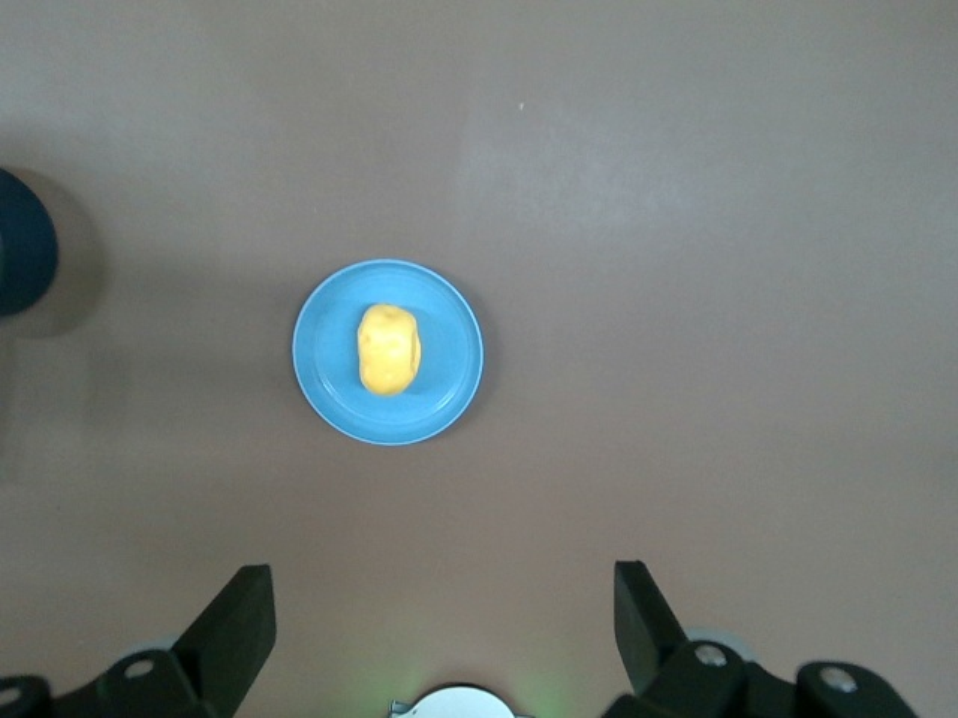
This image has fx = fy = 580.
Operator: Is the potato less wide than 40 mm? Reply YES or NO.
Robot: NO
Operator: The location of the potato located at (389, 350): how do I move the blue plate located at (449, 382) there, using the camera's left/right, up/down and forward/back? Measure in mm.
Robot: left by 56 mm, up by 33 mm, back by 56 mm
